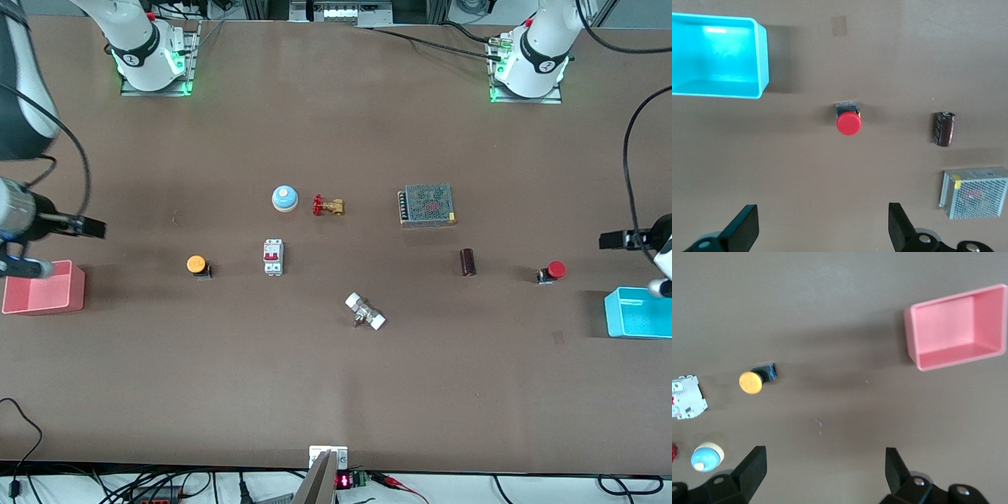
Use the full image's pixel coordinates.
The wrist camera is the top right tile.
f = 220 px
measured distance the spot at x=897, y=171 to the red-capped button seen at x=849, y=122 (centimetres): 19
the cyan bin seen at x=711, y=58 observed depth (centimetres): 37
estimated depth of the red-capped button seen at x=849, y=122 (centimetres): 34
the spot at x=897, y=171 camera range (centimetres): 46
